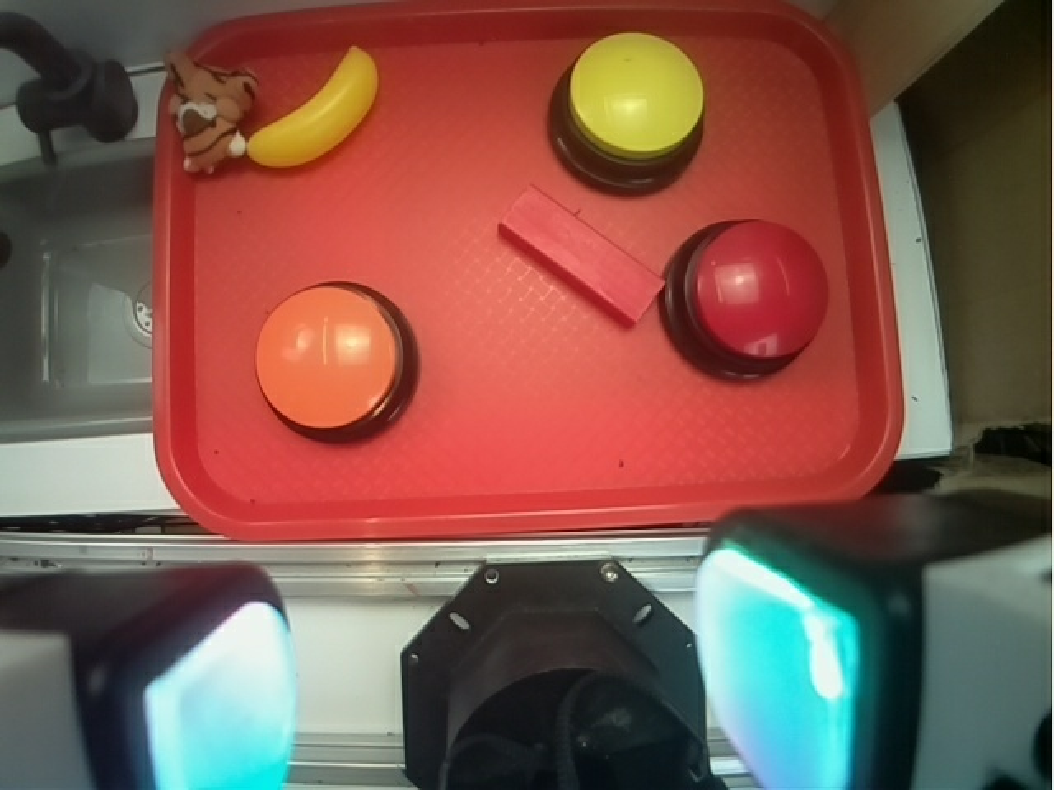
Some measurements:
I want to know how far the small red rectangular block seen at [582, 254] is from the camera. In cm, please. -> It's roughly 29.0 cm from the lens.
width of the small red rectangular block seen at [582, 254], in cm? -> The small red rectangular block seen at [582, 254]: about 3.1 cm.
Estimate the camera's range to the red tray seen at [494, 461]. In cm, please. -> 29.8 cm.
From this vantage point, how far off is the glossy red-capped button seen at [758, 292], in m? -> It's 0.270 m away.
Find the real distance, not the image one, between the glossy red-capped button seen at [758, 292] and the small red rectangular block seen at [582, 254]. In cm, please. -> That's roughly 9.2 cm.
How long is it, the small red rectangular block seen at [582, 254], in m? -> My estimate is 0.092 m.
